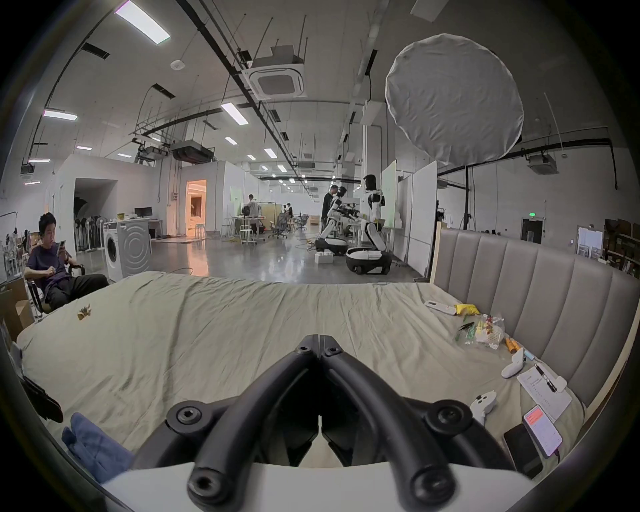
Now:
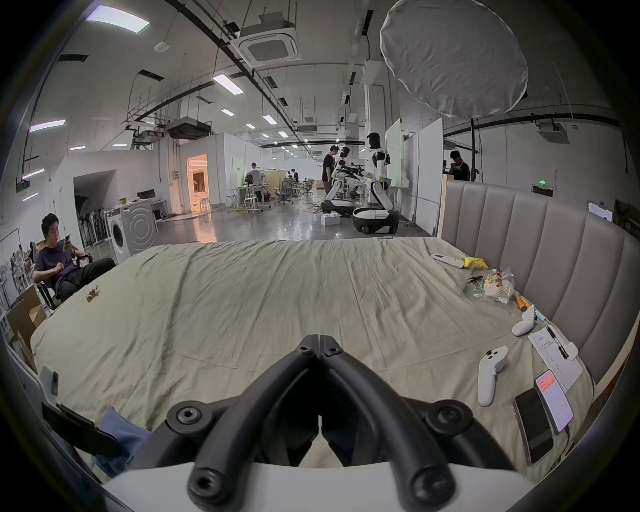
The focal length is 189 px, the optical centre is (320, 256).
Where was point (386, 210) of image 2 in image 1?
[379, 251]
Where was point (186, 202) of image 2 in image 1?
[182, 225]
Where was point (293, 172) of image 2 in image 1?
[288, 206]
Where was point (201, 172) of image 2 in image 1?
[199, 196]
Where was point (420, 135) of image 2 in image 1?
[415, 178]
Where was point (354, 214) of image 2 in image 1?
[347, 254]
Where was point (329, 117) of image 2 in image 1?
[327, 154]
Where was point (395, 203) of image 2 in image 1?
[388, 243]
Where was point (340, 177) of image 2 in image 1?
[335, 216]
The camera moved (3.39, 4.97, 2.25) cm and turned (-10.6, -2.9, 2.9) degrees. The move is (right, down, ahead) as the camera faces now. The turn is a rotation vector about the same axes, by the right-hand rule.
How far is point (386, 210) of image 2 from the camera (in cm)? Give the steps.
In image 1: (379, 251)
Lens distortion: small
Corrected for the turn = (379, 251) rotated by (10.6, 2.9, -2.9) degrees = (390, 212)
Shift in x = 390 − 386 = 4 px, too small to triangulate
Estimated depth ≈ 275.3 cm
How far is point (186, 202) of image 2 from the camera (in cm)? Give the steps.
In image 1: (182, 225)
Lens distortion: too large to triangulate
Estimated depth ≈ 607.2 cm
